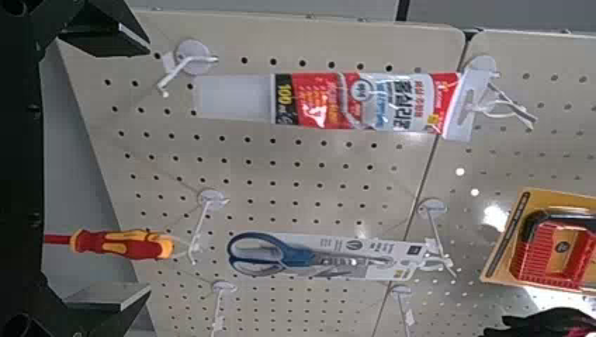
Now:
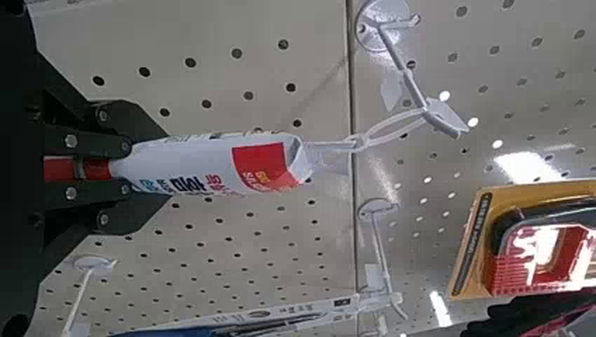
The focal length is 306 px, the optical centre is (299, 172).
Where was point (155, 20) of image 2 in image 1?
[353, 37]
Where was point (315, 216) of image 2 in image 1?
[387, 201]
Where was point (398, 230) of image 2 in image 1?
[440, 233]
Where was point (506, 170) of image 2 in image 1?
hidden
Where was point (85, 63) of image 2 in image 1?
[301, 51]
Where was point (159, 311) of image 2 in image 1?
hidden
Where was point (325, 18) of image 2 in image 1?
[446, 61]
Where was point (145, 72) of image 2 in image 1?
[330, 65]
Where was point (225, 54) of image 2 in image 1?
[382, 66]
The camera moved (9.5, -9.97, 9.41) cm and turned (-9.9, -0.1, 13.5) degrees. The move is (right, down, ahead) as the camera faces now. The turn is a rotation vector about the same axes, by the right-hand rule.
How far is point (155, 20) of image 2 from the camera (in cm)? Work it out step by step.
In image 1: (353, 37)
Lens distortion: small
Corrected for the turn = (353, 37) rotated by (9.9, 0.1, -13.5) degrees = (316, -42)
Disparity in x = 316 − 155 = 161 px
Pixels from centre = 316 − 299 = 17 px
Depth = (focal length × move right − pixels from centre × move ahead) ÷ disparity = (306 × 9.5 − 17 × 9.41) ÷ 161 = (2907 − 159.97) ÷ 161 = 2747.03 ÷ 161 = 17.1 cm
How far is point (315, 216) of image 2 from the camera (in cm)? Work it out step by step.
In image 1: (387, 201)
Lens distortion: small
Corrected for the turn = (387, 201) rotated by (9.9, 0.1, -13.5) degrees = (386, 127)
Disparity in y = 127 − 216 = -89 px
Pixels from centre = 127 − 172 = -45 px
Depth = (focal length × move down − pixels from centre × move ahead) ÷ disparity = (306 × (-9.97) − (-45) × 9.41) ÷ (-89) = (-3050.82 − (-423.45)) ÷ (-89) = -2627.37 ÷ (-89) = 29.5 cm
